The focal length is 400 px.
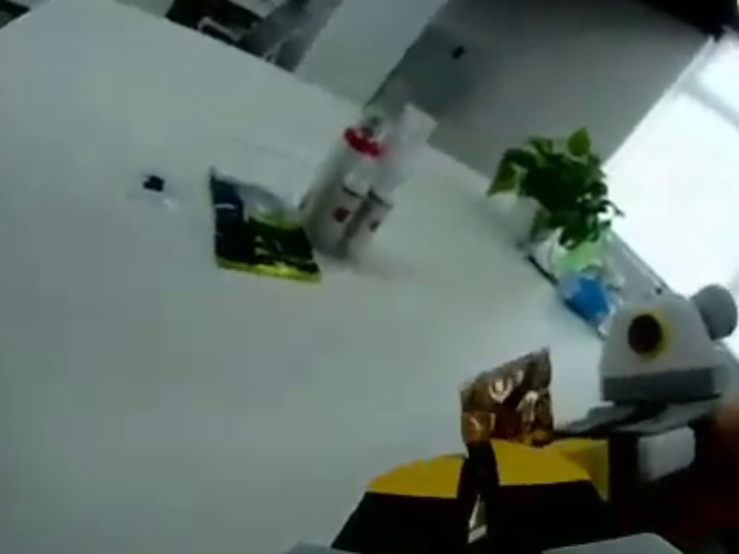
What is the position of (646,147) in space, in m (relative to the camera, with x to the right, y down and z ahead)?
(1.668, -0.813, 1.967)

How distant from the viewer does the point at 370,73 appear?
279.1cm

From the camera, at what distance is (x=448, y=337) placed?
47.6 cm

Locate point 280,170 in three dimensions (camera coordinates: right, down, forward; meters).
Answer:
(-0.133, -0.150, 0.564)

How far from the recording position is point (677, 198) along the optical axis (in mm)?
1817

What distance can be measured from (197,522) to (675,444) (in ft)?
0.78

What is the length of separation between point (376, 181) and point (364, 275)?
0.11m

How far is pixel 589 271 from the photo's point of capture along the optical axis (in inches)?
44.34

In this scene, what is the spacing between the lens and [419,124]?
0.43m

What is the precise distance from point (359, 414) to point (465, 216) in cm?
75.4

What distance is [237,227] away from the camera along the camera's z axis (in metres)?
0.40

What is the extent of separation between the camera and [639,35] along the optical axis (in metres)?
1.99

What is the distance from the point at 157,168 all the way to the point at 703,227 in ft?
8.11

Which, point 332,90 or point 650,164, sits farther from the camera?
point 332,90

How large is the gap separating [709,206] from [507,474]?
8.159 feet

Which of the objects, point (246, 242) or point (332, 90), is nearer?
point (246, 242)

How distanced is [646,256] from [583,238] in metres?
1.31

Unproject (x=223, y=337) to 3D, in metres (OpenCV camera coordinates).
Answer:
(-0.113, 0.046, 0.292)

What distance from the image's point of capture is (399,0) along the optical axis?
2412mm

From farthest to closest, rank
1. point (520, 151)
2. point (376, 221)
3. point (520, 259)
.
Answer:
1. point (520, 151)
2. point (520, 259)
3. point (376, 221)

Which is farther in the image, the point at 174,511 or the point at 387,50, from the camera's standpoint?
the point at 387,50

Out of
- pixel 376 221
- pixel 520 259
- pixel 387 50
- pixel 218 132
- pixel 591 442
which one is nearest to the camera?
pixel 591 442

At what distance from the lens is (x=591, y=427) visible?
0.585 feet
